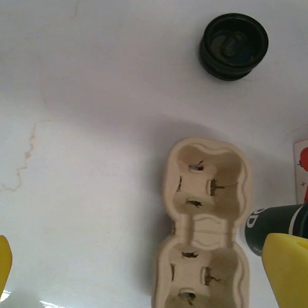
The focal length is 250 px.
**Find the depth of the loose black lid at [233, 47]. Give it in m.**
Looks like 0.366 meters.

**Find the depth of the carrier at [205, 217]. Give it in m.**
Looks like 0.280 meters.

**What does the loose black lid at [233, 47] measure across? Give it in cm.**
8.8 centimeters wide.

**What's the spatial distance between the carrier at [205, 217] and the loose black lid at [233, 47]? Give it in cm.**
Estimated: 25.2 centimeters.

